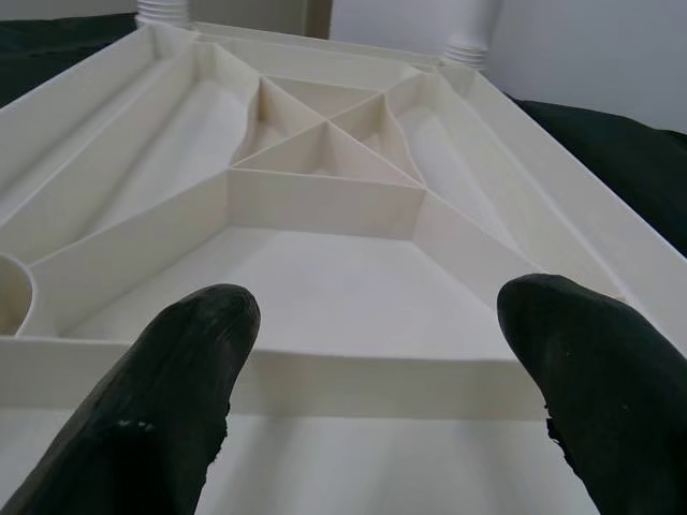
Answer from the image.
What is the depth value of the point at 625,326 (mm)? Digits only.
69

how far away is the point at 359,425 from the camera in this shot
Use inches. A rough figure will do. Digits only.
5

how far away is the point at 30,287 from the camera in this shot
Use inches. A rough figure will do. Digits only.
5

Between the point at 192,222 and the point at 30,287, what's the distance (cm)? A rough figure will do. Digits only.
6

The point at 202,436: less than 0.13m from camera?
yes

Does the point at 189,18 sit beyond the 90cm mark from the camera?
no

